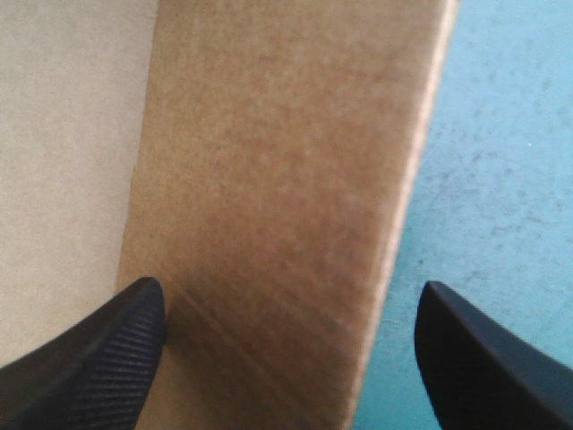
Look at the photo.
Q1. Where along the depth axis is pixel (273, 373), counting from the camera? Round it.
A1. 4 in

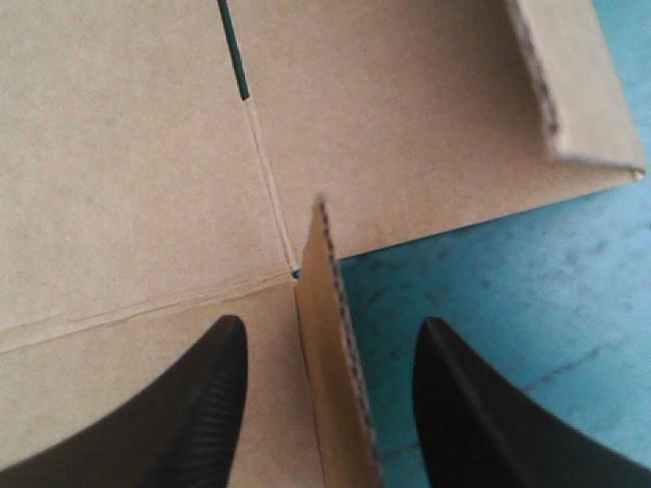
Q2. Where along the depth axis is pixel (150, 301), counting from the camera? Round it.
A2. 7 in

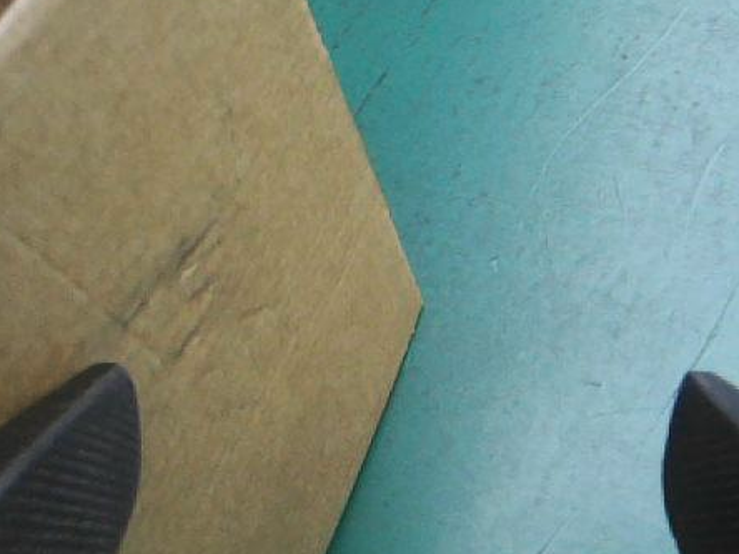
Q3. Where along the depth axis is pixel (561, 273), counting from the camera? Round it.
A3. 10 in

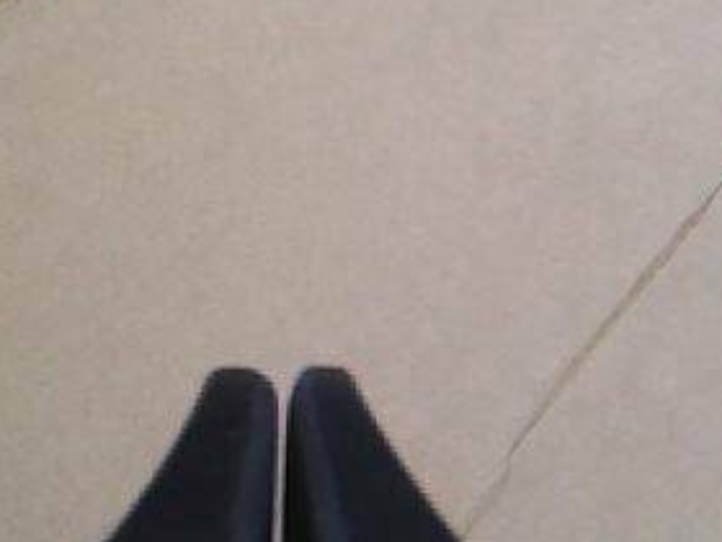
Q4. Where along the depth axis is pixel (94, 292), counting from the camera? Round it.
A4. 12 in

